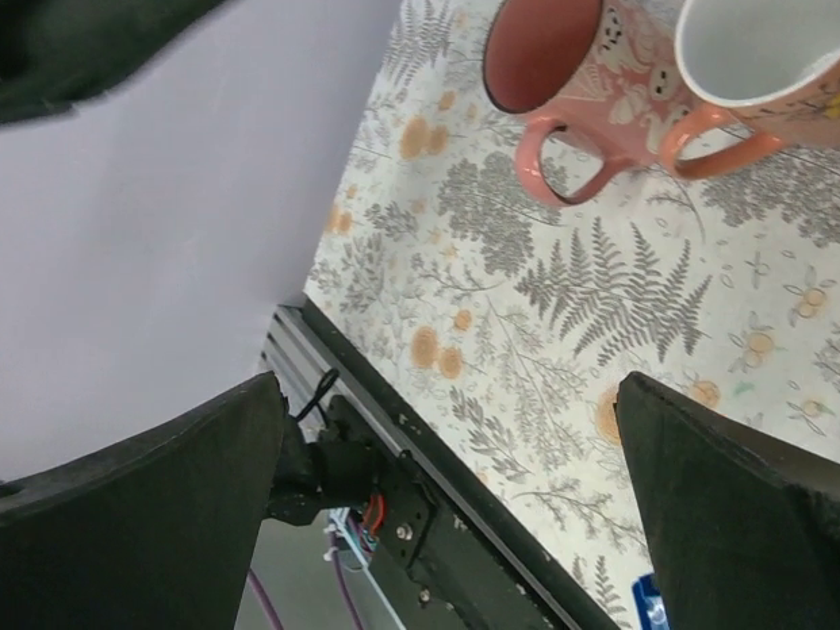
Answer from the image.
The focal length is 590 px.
- On which side of the mug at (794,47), right or left as the camera sees it, should a brace go so it doesn't tip when the gripper pushes it sideways?
- Right
- In normalised coordinates running from -1 at the right edge to +1 at the left edge, is the mug's horizontal coordinate negative or positive?
- Negative
